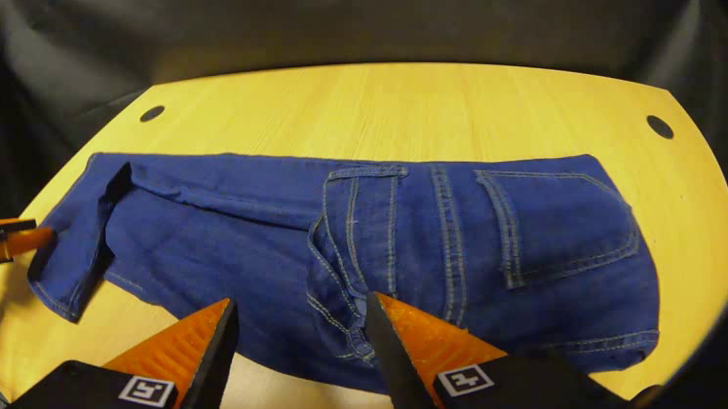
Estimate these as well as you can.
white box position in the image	not in frame
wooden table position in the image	(453, 104)
